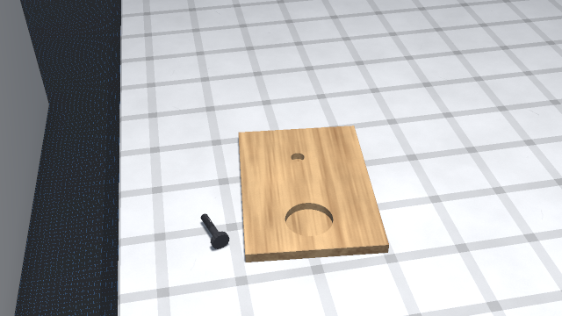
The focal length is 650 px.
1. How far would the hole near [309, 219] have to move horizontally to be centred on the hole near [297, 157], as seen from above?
3 in
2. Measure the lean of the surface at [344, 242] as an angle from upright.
89 deg
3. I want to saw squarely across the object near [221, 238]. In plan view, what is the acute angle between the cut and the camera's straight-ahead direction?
61 deg
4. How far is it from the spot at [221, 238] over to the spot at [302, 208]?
3 in
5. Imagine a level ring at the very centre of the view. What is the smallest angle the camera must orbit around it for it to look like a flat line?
39 deg
